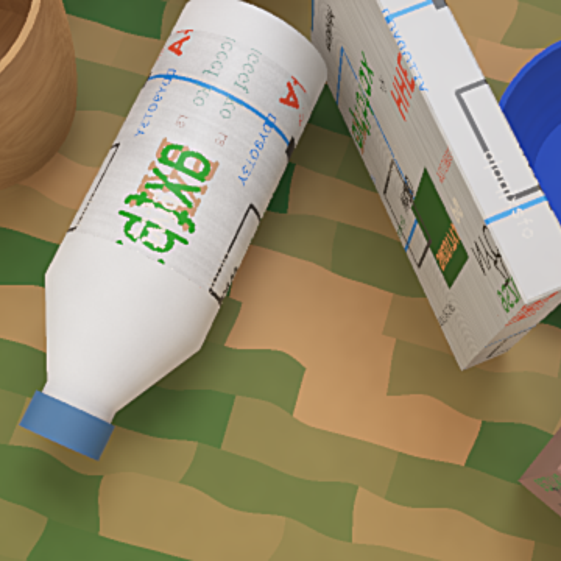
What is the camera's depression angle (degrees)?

75

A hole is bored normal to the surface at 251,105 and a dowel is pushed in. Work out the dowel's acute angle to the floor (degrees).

60

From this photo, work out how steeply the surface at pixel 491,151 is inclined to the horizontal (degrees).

0

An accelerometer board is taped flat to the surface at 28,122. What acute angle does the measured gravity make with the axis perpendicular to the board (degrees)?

87

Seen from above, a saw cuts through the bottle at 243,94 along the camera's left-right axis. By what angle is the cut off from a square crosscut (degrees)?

27

